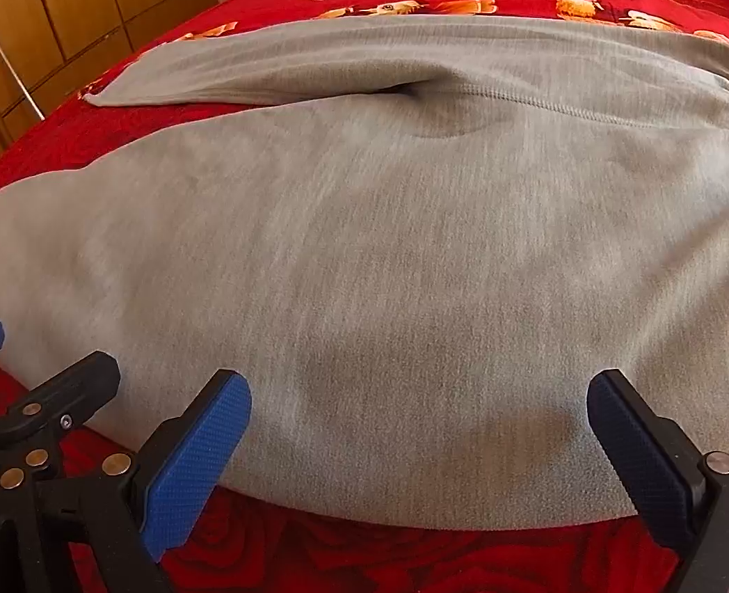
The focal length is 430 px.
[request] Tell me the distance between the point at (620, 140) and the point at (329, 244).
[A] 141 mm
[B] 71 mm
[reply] A
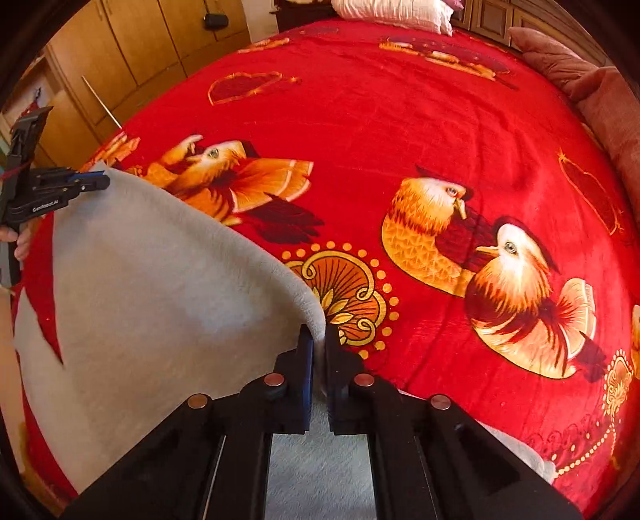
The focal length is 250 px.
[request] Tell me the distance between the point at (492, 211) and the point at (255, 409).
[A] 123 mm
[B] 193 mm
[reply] B
